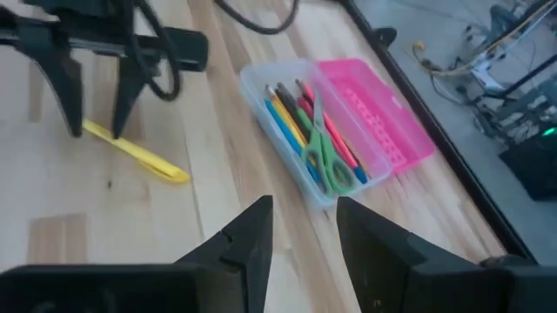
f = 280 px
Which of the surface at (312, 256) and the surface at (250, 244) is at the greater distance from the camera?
The surface at (312, 256).

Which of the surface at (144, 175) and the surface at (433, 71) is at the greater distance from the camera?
The surface at (433, 71).

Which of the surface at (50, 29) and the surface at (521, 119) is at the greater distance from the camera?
The surface at (521, 119).

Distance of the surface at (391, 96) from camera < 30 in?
Yes.

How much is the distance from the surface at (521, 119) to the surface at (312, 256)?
126.7 in.

